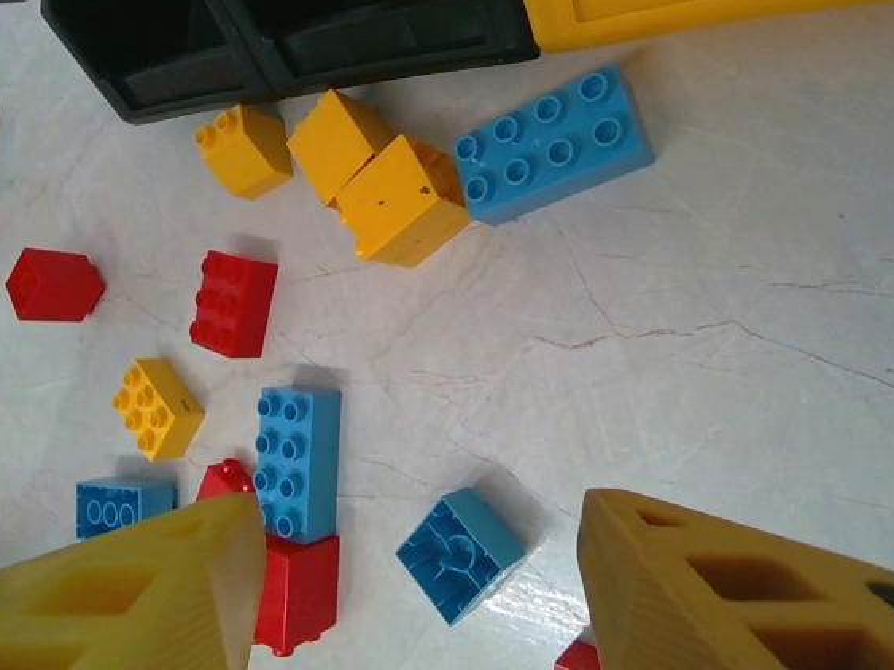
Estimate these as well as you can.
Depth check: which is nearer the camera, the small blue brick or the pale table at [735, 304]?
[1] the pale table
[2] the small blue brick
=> [1] the pale table
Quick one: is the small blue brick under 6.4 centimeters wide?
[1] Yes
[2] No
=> [1] Yes
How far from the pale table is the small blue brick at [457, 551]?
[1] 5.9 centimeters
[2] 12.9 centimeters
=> [2] 12.9 centimeters
